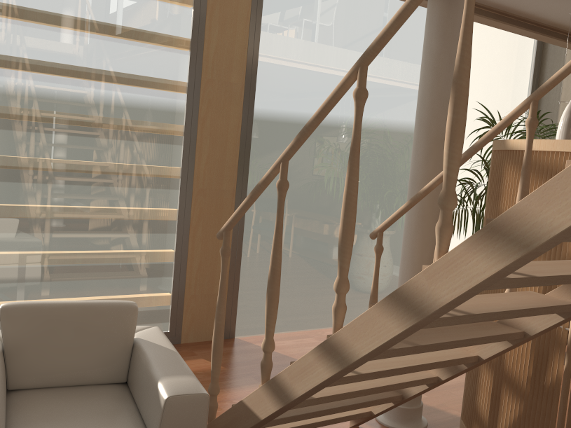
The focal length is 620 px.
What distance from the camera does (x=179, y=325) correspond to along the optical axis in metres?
4.62

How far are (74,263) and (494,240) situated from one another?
127 inches

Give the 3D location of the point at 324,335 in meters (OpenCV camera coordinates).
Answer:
(0.33, 1.01, 5.20)

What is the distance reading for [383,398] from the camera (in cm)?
304

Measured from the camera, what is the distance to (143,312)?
4.45m

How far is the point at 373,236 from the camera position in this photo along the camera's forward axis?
3343 mm

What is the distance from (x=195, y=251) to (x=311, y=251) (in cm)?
108

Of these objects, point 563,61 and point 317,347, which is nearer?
point 317,347

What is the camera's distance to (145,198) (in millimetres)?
4346

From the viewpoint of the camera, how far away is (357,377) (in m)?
2.35

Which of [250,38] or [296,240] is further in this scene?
[296,240]

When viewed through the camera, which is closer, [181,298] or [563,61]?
[181,298]

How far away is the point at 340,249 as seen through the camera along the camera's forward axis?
209cm

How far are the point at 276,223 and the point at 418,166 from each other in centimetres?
128

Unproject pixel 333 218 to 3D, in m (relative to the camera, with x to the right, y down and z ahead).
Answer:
(0.41, 0.04, 5.31)

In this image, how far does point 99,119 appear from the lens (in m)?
4.10

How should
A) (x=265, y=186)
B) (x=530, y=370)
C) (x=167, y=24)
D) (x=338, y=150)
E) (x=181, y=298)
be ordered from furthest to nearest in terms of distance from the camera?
1. (x=338, y=150)
2. (x=181, y=298)
3. (x=167, y=24)
4. (x=530, y=370)
5. (x=265, y=186)

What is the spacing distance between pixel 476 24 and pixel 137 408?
4935mm

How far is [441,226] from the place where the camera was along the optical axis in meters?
1.72

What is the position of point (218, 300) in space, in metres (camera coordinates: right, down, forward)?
(-0.31, 0.39, 2.82)

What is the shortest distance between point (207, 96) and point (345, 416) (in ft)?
8.06

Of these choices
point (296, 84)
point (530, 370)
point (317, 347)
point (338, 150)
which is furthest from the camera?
point (338, 150)

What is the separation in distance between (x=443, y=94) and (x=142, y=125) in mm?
2053
